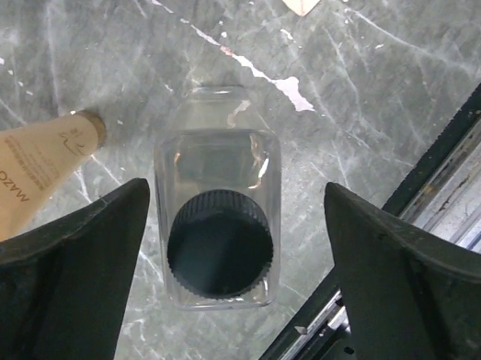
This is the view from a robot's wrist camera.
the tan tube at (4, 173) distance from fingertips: 0.114 m.
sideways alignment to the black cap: Left: 0.006 m.
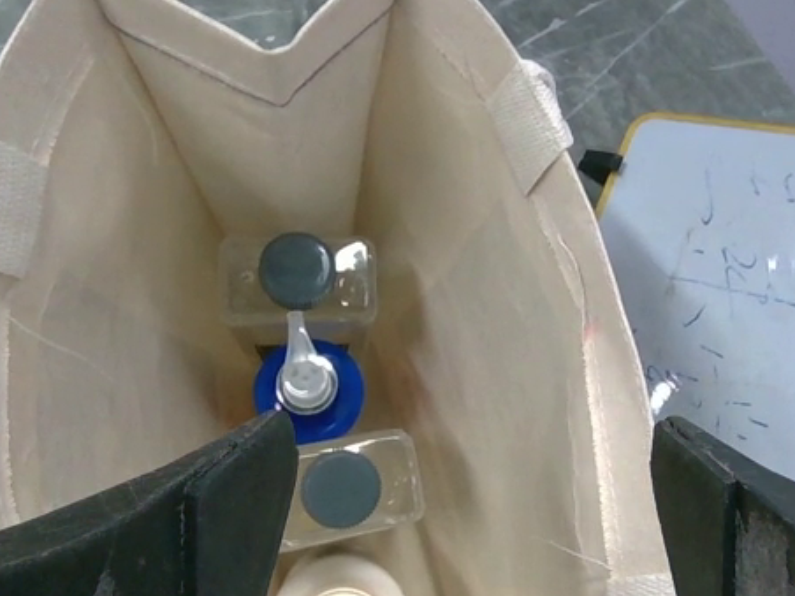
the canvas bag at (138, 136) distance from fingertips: 0.213 m.
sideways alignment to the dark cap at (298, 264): Left: 0.091 m.
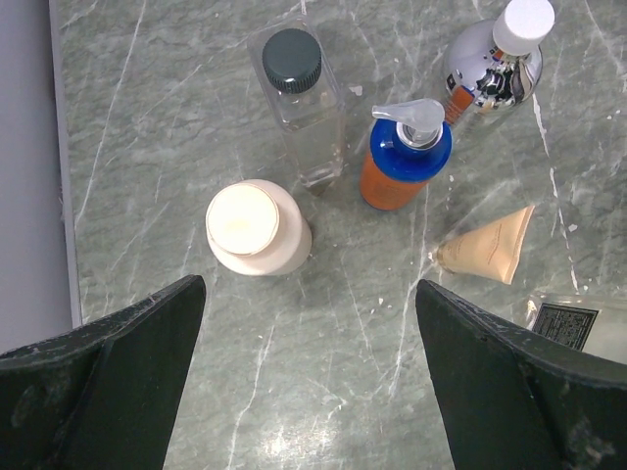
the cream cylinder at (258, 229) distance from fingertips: 0.100 m.
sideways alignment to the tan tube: Right: 0.123 m.
